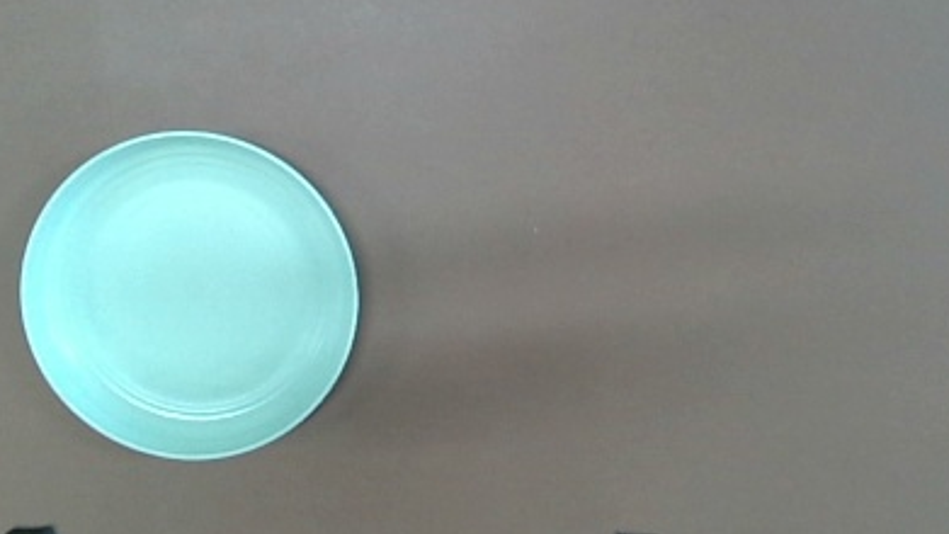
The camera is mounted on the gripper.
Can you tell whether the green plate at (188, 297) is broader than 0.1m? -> yes
